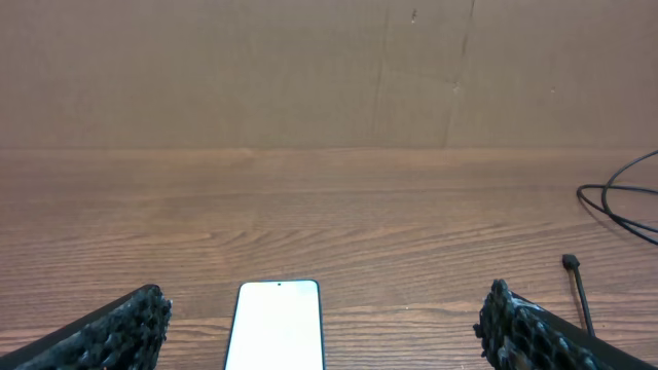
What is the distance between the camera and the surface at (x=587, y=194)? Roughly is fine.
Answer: Around 51 cm.
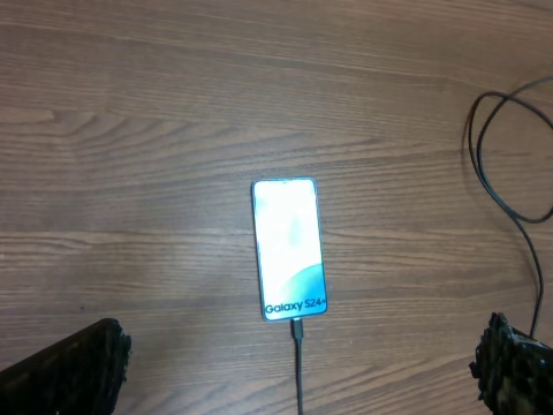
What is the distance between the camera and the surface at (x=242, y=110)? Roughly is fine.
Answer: Around 45 cm.
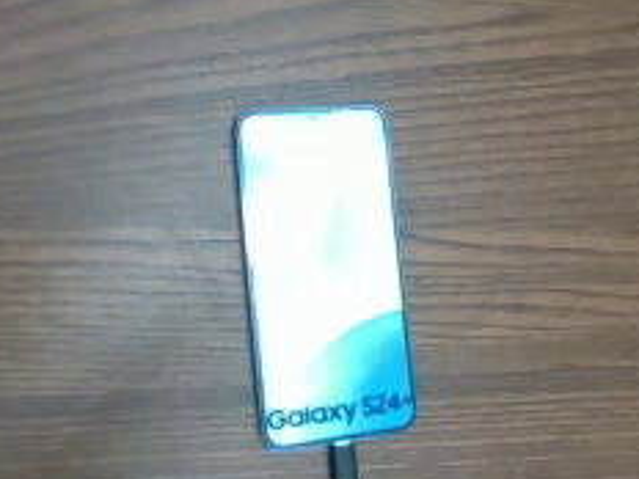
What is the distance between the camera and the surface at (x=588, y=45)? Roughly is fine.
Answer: Around 49 cm.
